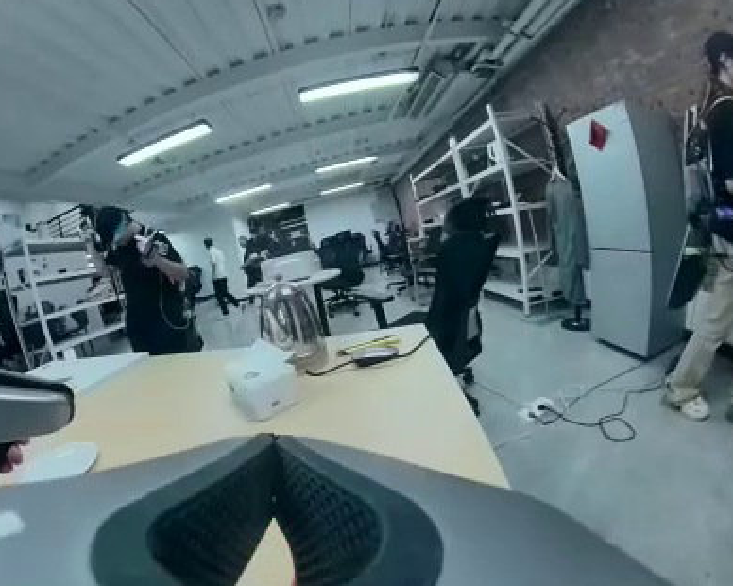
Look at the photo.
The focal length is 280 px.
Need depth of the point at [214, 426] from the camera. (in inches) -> About 17 inches
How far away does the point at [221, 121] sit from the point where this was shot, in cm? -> About 294 centimetres
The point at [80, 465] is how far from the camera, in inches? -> About 11 inches
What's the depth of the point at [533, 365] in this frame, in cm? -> About 190 centimetres
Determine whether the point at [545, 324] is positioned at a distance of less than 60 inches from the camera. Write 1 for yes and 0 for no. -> 0
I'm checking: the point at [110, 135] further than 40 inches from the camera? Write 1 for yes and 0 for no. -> 1
